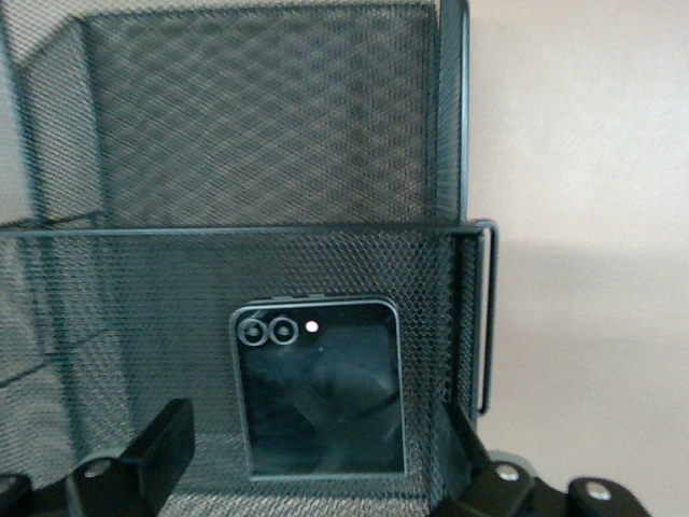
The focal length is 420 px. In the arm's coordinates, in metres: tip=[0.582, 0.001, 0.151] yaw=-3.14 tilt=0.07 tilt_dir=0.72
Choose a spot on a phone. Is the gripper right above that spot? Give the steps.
Phone: at (319, 363)
Where the gripper would land: (325, 383)
Gap right in the picture ≈ -0.002 m
Gap up in the picture ≈ 0.010 m
Picture right, in the arm's axes = (cos(yaw), sin(yaw)) = (cos(-3.14), sin(-3.14)) = (-1.000, -0.002)
Picture up, in the arm's axes = (-sin(yaw), cos(yaw)) = (0.002, -1.000)
Move = gap right × picture right + gap up × picture up = -0.002 × (-1.000, -0.002) + 0.010 × (0.002, -1.000) = (0.002, -0.010) m
Target = tip + move = (0.582, 0.001) + (0.002, -0.010) = (0.584, -0.009) m
Distance to move = √(0.002² + (-0.010)²) = 0.010 m
Lined up (within 0.02 m)? 0.010 < 0.02, so yes
